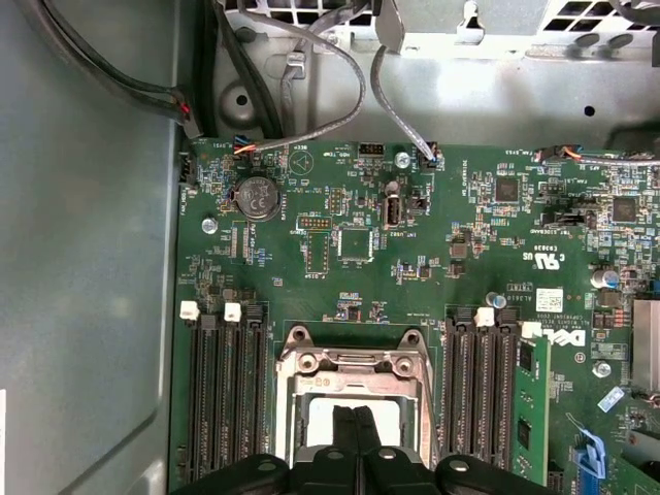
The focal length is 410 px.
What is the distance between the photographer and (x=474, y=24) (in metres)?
0.12

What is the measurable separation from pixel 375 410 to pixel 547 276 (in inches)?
4.17

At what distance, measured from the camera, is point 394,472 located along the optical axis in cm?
9.7

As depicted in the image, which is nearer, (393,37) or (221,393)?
(393,37)

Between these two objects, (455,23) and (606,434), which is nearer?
(455,23)

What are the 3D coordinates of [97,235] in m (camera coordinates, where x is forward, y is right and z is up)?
(0.141, -0.081, 0.006)

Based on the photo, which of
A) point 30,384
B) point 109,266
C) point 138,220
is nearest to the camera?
point 30,384

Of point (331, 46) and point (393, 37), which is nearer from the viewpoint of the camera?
point (393, 37)

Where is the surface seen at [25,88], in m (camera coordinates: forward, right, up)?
(0.107, -0.081, 0.043)

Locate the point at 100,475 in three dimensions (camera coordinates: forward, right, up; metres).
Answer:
(0.145, -0.083, -0.081)

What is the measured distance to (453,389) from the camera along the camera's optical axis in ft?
0.64

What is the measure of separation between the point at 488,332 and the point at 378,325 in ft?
0.17

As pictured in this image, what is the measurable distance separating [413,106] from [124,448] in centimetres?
20.9

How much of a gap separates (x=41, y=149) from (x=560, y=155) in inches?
7.93

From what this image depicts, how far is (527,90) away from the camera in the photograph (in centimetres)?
21.5

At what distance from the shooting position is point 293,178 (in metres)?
0.20

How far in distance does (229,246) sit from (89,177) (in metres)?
0.08

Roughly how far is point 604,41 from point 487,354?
6.93 inches

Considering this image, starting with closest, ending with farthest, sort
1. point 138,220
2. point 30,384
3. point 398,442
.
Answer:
point 30,384 < point 138,220 < point 398,442

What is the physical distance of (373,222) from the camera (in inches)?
7.94

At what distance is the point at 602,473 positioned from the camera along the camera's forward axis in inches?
7.14

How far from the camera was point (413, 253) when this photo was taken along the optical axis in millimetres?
201

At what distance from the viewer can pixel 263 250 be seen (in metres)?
0.20
